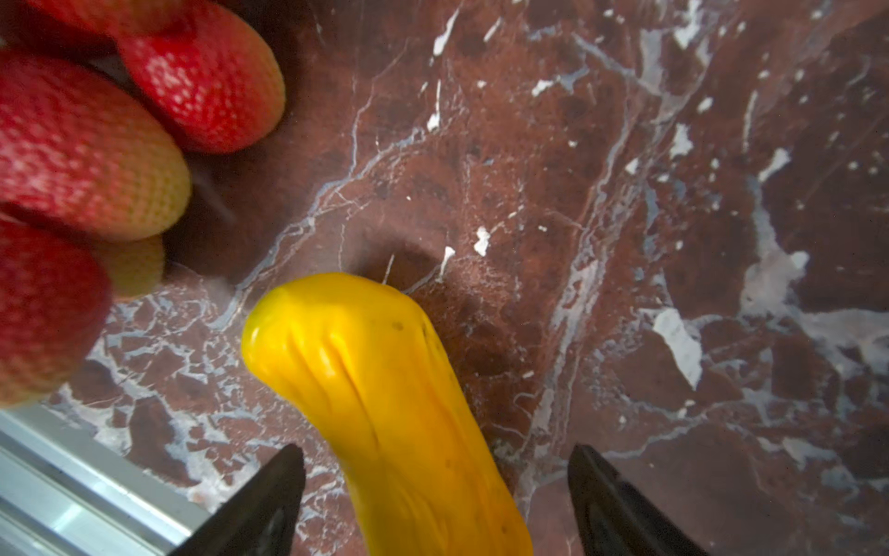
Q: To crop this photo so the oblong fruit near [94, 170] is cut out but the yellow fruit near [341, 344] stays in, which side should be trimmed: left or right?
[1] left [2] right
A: [1] left
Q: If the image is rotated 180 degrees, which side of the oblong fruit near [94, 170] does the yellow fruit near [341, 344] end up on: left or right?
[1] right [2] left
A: [2] left
